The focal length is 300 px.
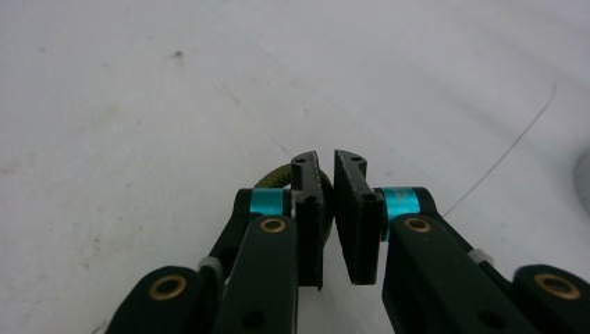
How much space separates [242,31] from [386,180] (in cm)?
12.8

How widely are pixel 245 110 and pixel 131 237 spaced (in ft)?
0.256

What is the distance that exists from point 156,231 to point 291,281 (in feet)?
0.306

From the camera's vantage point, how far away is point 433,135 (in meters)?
0.143

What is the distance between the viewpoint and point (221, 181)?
0.444 ft

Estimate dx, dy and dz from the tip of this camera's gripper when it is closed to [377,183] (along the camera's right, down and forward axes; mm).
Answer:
(27, 1, 20)

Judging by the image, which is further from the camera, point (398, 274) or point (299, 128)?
point (299, 128)

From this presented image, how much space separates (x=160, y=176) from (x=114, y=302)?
0.176ft

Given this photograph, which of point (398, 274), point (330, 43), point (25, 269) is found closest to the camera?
point (398, 274)

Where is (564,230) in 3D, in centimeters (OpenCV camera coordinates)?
(10.7, 2.5, 11.9)

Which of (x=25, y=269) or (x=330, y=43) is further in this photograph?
(x=330, y=43)

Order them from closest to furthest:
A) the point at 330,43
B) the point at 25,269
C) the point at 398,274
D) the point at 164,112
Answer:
1. the point at 398,274
2. the point at 25,269
3. the point at 164,112
4. the point at 330,43

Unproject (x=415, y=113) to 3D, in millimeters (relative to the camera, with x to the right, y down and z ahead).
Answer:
(60, -26, 150)

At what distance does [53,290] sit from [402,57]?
0.643 ft

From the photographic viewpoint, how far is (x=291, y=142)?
144 millimetres

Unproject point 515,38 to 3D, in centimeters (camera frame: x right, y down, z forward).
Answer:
(12.8, -7.5, 17.5)

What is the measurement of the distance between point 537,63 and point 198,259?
0.200 meters

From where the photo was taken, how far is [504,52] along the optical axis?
169 mm

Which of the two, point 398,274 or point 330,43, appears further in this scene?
point 330,43

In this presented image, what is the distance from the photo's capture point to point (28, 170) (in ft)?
0.468

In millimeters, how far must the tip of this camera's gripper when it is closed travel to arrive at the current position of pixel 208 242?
51

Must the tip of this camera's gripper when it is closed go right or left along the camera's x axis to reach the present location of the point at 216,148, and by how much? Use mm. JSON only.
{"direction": "left", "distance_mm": 46}

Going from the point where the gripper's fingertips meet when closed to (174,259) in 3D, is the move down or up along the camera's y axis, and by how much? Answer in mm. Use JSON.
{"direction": "down", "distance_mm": 30}

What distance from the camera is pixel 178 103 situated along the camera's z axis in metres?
0.160

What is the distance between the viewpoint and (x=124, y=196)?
13.3cm

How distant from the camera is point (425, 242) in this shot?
0.061 metres

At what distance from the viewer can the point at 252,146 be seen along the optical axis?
0.144 m
